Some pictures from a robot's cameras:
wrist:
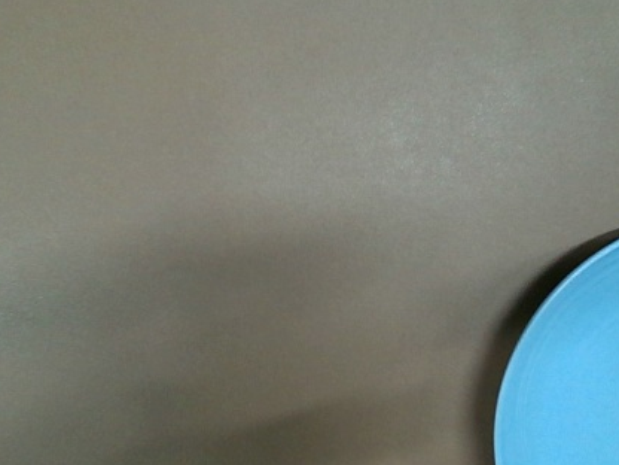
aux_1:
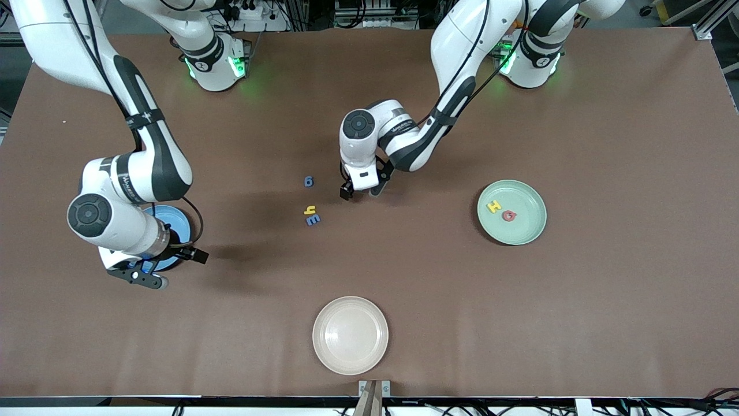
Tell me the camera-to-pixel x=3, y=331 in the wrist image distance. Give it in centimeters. 27.8 centimetres
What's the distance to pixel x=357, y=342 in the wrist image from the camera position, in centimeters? 27.3 centimetres
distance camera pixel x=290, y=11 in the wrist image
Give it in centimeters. 26.7 centimetres
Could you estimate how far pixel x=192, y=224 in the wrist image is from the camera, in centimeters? 27.3 centimetres
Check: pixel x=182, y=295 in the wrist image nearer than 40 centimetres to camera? Yes
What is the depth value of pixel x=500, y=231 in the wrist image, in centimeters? 26.8 centimetres
